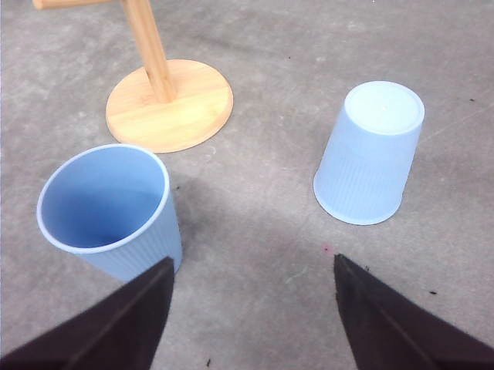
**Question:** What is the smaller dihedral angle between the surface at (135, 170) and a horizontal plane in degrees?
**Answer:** 79

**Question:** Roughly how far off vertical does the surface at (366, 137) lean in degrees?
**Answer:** 11

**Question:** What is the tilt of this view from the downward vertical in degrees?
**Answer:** 35

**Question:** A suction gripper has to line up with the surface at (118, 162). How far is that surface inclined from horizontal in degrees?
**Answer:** 82

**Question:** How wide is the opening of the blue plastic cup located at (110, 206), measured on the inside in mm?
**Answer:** 76

